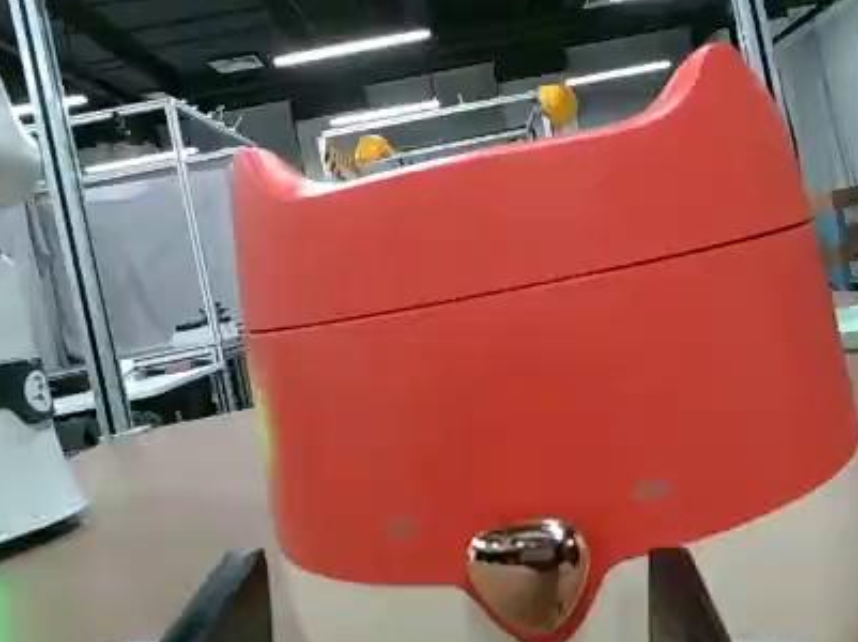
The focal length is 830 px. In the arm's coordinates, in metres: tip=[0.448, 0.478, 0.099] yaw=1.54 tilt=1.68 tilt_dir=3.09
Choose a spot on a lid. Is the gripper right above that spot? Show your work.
Lid: pixel (690, 176)
Going straight down, the gripper lands: below the picture
Offset right in the picture ≈ 0.061 m
Offset up in the picture ≈ 0.026 m
Picture right, in the arm's axes = (cos(yaw), sin(yaw)) = (cos(1.54), sin(1.54)) = (0.031, 1.000)
Picture up, in the arm's axes = (-sin(yaw), cos(yaw)) = (-1.000, 0.031)
Move = offset right × picture right + offset up × picture up = 0.061 × (0.031, 1.000) + 0.026 × (-1.000, 0.031) = (-0.024, 0.062) m
New position = tip + move = (0.448, 0.478) + (-0.024, 0.062) = (0.424, 0.540) m
Distance to move = √((-0.024)² + 0.062²) = 0.066 m
Lined up (within 0.02 m)? 0.066 ≥ 0.02, so no
